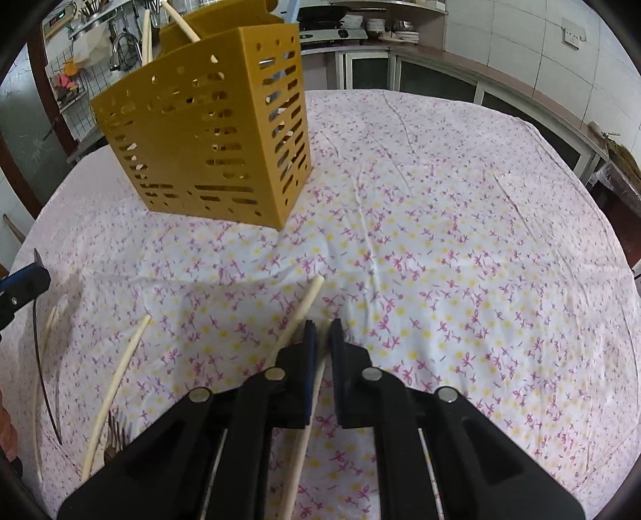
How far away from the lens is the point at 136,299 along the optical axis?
14.3cm

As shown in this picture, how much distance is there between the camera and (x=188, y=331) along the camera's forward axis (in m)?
0.13

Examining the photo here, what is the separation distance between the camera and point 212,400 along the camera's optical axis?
6.2 centimetres

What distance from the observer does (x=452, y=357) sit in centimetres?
11.3

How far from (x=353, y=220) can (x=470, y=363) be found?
119mm

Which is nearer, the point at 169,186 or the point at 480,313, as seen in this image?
the point at 480,313

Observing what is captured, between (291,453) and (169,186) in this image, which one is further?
(169,186)

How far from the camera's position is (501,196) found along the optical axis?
177 mm

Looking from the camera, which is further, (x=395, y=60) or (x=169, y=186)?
(x=395, y=60)

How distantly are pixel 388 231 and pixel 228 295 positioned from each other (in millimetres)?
111

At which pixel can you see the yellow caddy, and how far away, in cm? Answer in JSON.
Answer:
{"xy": [208, 132], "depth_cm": 11.5}

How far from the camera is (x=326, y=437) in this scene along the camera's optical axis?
0.318 feet

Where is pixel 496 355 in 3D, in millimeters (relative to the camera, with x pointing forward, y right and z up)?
(108, 100, -53)

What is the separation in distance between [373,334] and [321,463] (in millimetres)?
73

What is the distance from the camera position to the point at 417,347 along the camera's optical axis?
0.388 ft

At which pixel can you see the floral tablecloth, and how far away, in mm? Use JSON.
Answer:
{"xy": [460, 240], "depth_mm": 152}

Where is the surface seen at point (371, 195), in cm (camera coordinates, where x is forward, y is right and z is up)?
(18.3, 3.9, 5.3)

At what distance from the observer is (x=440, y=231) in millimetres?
158

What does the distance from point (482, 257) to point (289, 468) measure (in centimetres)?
17.3
